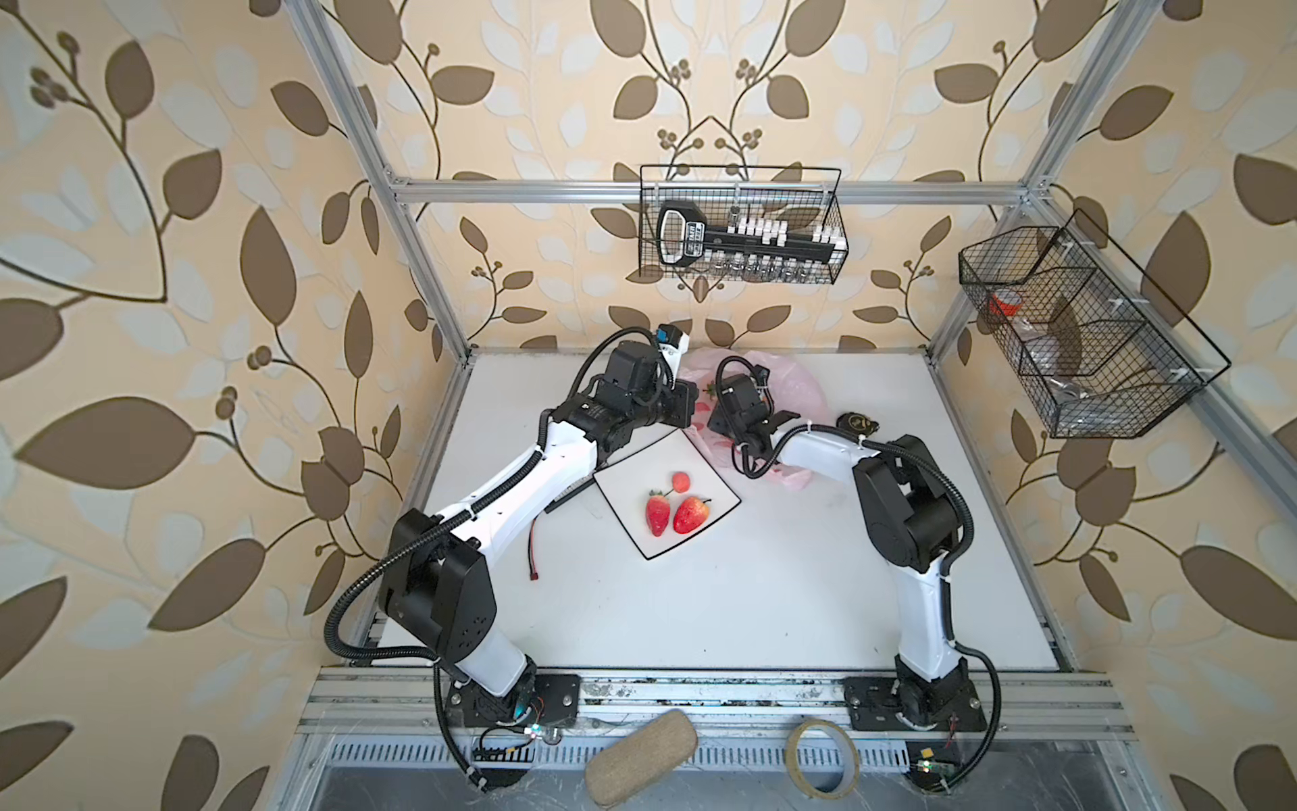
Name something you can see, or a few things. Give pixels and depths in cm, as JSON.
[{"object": "black socket set tool", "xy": [684, 233], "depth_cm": 85.6}]
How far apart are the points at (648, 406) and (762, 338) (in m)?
0.637
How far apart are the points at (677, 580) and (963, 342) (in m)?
0.874
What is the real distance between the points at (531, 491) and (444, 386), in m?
0.844
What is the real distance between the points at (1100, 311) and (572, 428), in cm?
80.4
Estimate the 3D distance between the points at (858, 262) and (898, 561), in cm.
71.7
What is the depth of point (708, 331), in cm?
122.8
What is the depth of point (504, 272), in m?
1.100
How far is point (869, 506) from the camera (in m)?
0.563
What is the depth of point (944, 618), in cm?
59.5
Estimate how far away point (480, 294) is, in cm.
114.8
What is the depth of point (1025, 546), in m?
0.959
